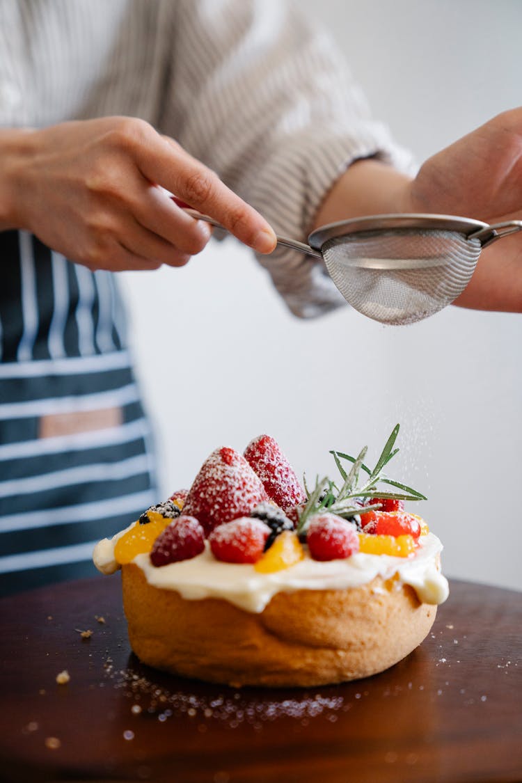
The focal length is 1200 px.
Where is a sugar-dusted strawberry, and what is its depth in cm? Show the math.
Pixel: (223, 489)
Opposite edges: (197, 518), (247, 463)
Size in pixels = sqrt((247 - 197)^2 + (518 - 463)^2) = 74 px
True size ≈ 3.5 cm
Distance from the camera = focal length * true size / size in pixels = 1200 * 3.5 / 74 = 56.8 cm
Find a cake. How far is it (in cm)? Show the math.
Pixel: (278, 572)
Opposite edges: (103, 572), (438, 563)
Size in pixels = sqrt((438 - 103)^2 + (572 - 563)^2) = 335 px
True size ≈ 15.0 cm
Distance from the camera = focal length * true size / size in pixels = 1200 * 15.0 / 335 = 53.7 cm
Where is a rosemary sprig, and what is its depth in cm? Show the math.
Pixel: (353, 488)
Opposite edges: (299, 517), (397, 451)
Size in pixels = sqrt((397 - 299)^2 + (517 - 451)^2) = 118 px
True size ≈ 5.8 cm
Distance from the camera = focal length * true size / size in pixels = 1200 * 5.8 / 118 = 59.0 cm
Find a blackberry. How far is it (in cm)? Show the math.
Pixel: (271, 520)
Opposite edges: (260, 502), (279, 532)
Size in pixels = sqrt((279 - 260)^2 + (532 - 502)^2) = 36 px
True size ≈ 1.6 cm
Distance from the camera = focal length * true size / size in pixels = 1200 * 1.6 / 36 = 53.3 cm
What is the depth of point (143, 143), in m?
0.588
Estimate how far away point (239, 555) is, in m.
0.525
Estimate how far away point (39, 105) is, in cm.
77.5
